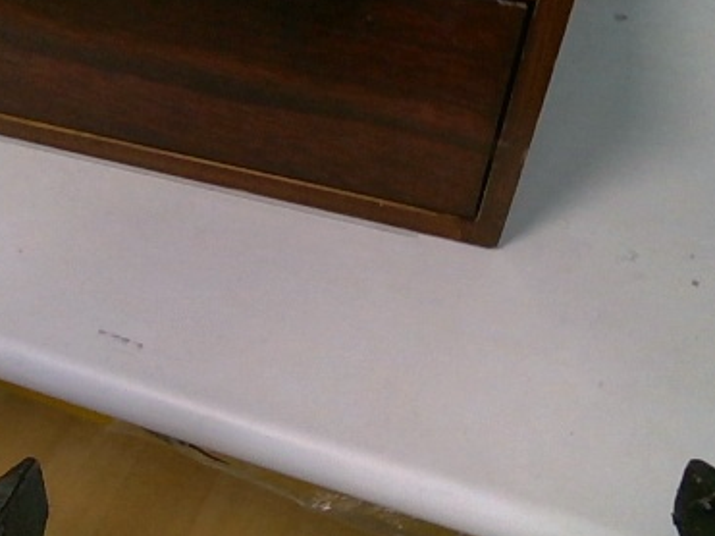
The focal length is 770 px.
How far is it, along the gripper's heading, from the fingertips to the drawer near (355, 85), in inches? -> Estimated 9.5 in.
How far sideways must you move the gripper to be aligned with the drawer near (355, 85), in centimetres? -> Estimate: 2.1 cm to the right.
